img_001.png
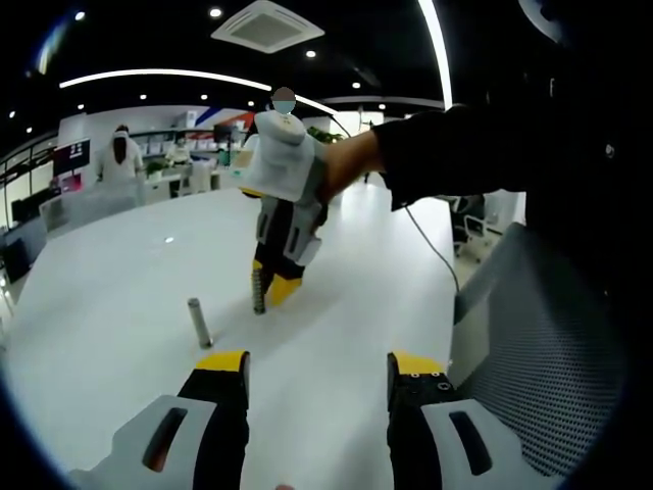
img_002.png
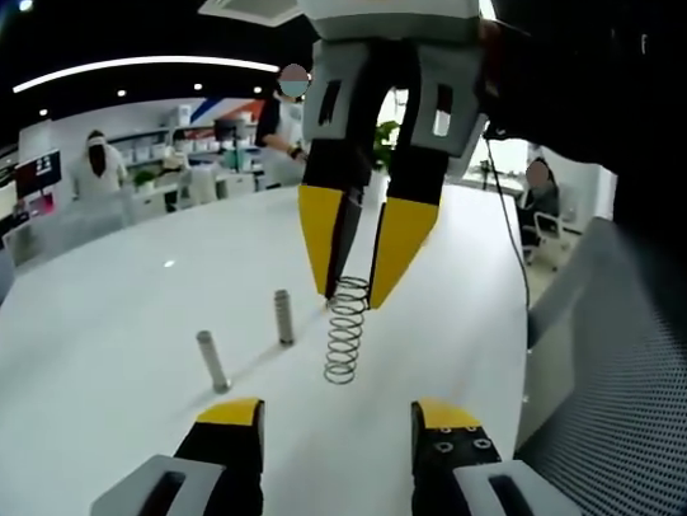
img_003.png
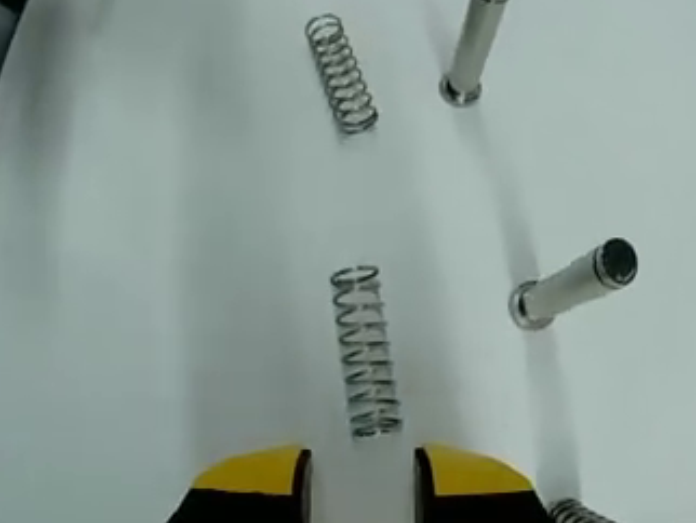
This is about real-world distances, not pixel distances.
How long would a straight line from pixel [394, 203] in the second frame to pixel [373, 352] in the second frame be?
18.2 cm
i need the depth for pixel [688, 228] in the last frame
15.3 cm
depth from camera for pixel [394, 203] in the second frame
10.1 cm
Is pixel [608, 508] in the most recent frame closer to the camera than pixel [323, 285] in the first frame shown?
Yes
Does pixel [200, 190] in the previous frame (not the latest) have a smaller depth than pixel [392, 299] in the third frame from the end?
No
